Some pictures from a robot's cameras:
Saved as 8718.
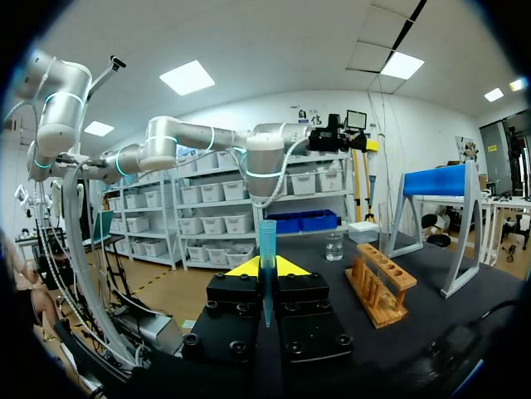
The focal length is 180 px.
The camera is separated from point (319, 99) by 2.47 m.
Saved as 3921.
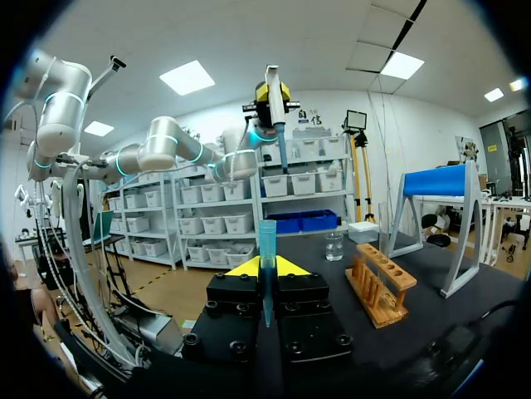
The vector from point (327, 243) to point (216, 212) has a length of 2.30 m.
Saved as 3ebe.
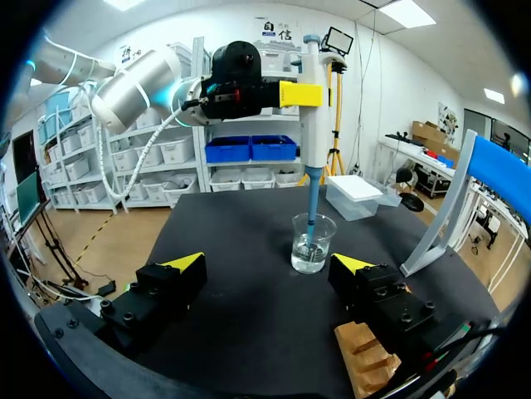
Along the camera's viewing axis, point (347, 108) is 2.00 m out.
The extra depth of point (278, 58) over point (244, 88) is 1.08 m.
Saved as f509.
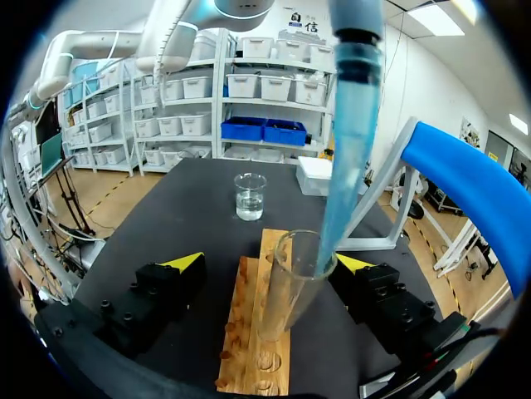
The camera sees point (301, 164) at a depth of 0.50 m.
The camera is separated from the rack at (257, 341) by 0.11 m.
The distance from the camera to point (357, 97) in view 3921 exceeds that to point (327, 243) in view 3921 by 1.83 m.
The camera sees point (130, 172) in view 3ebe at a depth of 1.49 m.
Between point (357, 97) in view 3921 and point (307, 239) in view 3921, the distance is 2.76 m.
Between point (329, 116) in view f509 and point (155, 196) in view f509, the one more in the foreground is point (155, 196) in view f509.
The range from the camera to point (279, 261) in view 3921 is 0.11 m.
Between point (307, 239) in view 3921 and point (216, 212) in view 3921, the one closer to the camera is point (307, 239) in view 3921.
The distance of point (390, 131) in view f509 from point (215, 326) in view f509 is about 2.86 m.
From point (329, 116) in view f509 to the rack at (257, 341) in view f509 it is 2.25 m.
